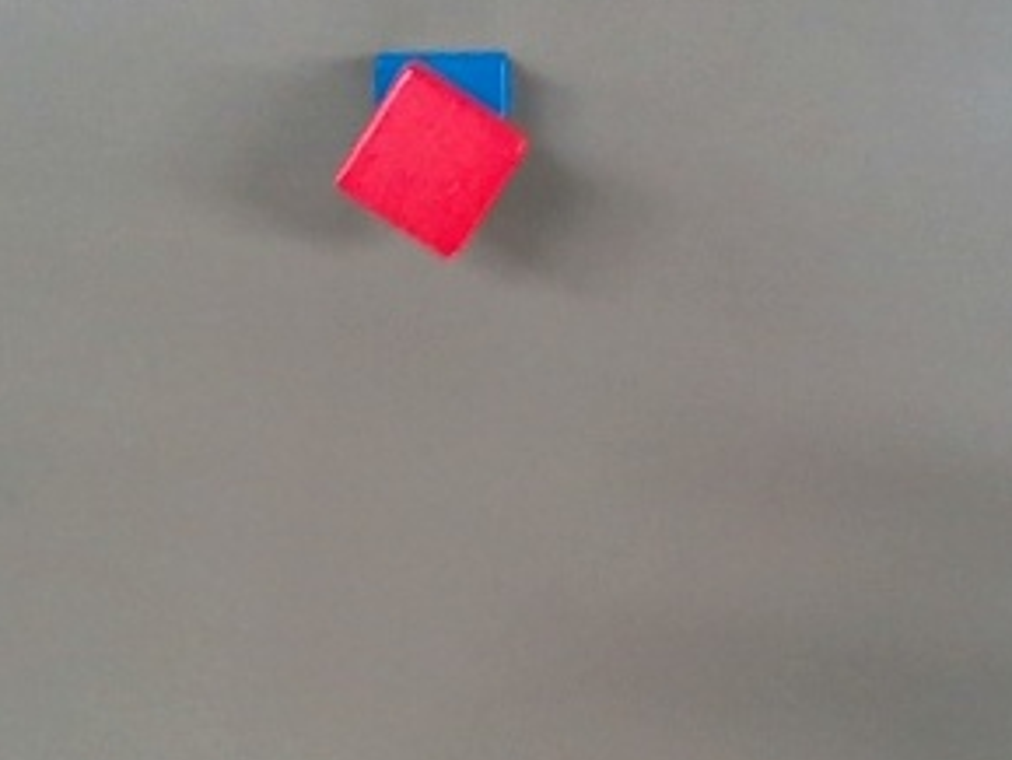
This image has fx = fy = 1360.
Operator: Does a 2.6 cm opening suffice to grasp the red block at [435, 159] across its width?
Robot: No
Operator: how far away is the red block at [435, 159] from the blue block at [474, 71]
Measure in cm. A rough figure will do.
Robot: 6 cm
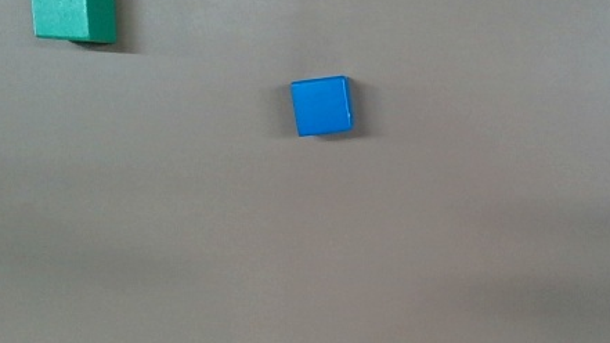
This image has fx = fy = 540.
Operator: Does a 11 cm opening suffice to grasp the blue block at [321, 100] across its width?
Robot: Yes
